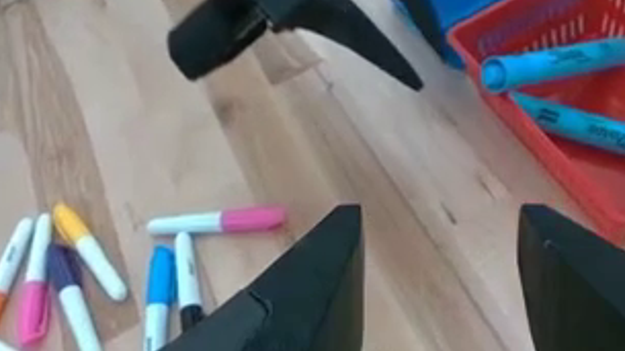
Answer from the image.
Find the depth of pixel (126, 294). Reply in plain English. Answer: The depth is 0.407 metres.
Distance of pixel (171, 128) from the lens? Reply in plain English. Answer: Roughly 0.475 metres.
is pixel (546, 276) nearer to camera compared to pixel (228, 72) Answer: Yes
does pixel (359, 179) sit closer to the lens than pixel (587, 341) does Answer: No
How far is pixel (468, 232) from me, looking through this camera? Reply in plain English. Answer: Its depth is about 0.366 metres.
